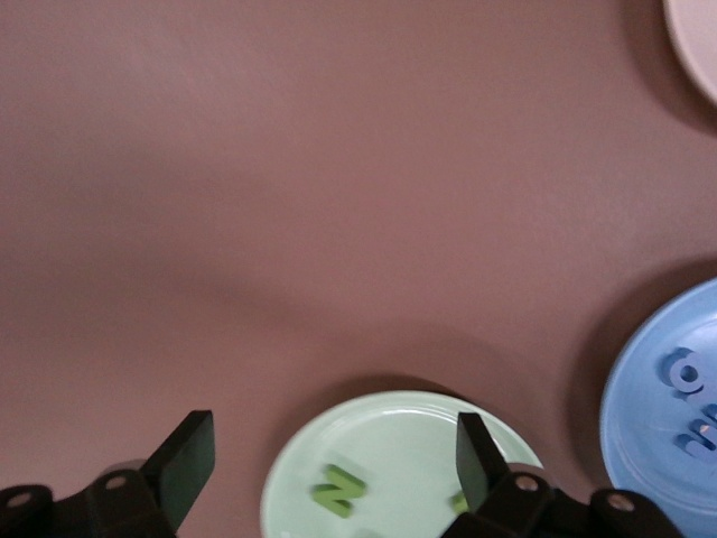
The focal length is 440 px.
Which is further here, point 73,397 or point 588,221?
point 73,397

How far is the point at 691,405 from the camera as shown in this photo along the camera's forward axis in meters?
0.289

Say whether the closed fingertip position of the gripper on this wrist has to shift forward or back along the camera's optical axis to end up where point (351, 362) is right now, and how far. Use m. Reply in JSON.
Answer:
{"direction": "forward", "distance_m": 0.139}

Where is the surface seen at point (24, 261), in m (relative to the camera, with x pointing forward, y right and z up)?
(0.304, -0.238, 0.009)

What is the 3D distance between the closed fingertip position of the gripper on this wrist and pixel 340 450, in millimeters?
159

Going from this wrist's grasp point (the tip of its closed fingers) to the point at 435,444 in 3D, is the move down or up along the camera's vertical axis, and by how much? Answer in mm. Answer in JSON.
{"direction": "down", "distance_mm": 58}

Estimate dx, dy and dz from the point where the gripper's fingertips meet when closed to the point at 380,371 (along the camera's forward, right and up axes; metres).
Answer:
(0.139, 0.023, -0.006)

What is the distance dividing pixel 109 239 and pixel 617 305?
0.347 metres

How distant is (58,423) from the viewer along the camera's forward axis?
324mm

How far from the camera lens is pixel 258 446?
0.319 metres

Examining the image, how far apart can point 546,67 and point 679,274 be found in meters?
0.159

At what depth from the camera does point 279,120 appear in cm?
27.8

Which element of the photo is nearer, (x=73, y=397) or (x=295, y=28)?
(x=295, y=28)

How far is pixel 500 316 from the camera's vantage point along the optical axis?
0.957 feet

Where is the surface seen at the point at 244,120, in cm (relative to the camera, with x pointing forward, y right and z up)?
(27.9, -7.6, 9.9)

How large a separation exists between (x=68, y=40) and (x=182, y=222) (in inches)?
5.25

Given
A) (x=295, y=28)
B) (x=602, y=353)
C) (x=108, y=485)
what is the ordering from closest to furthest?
(x=108, y=485) < (x=295, y=28) < (x=602, y=353)

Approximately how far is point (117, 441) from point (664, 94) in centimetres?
44.2

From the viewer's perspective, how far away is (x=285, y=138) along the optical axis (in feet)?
0.917

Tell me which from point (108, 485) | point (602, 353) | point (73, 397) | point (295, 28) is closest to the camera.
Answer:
point (108, 485)

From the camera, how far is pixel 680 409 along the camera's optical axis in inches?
11.43

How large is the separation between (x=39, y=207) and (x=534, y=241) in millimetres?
336

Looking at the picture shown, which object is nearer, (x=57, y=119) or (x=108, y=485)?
(x=108, y=485)

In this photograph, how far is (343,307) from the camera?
0.973 feet

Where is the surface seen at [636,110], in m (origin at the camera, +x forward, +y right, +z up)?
(0.265, 0.169, 0.101)

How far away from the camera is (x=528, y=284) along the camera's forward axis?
0.941 ft

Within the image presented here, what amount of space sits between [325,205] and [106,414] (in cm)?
22.6
